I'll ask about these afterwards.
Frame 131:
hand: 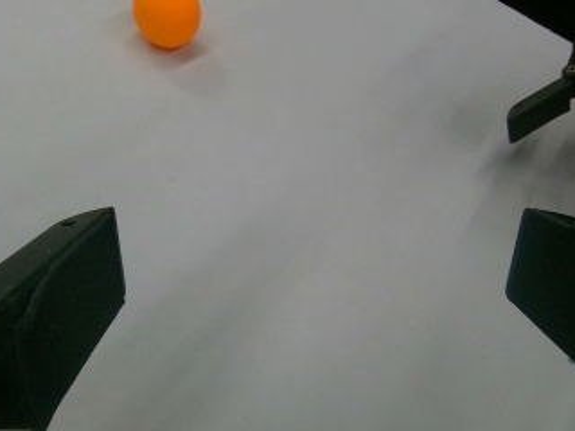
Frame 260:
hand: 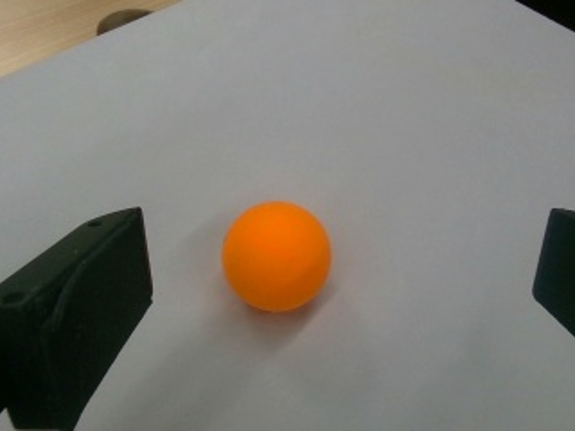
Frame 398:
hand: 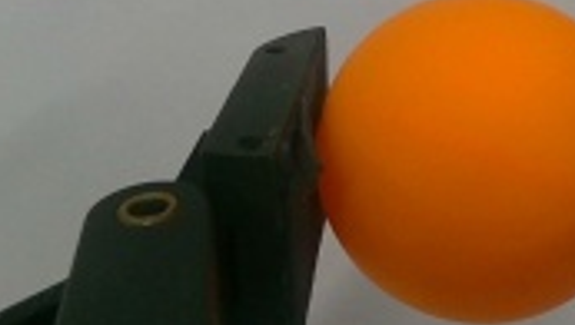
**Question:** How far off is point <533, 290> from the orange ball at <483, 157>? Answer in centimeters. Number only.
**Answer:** 2

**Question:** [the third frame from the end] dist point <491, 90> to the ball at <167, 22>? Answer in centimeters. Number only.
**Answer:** 25

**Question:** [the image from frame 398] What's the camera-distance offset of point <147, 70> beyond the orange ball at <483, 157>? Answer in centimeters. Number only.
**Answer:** 9

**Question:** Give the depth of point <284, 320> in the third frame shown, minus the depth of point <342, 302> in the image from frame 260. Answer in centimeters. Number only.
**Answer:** -8

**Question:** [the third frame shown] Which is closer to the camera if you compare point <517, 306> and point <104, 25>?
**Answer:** point <517, 306>

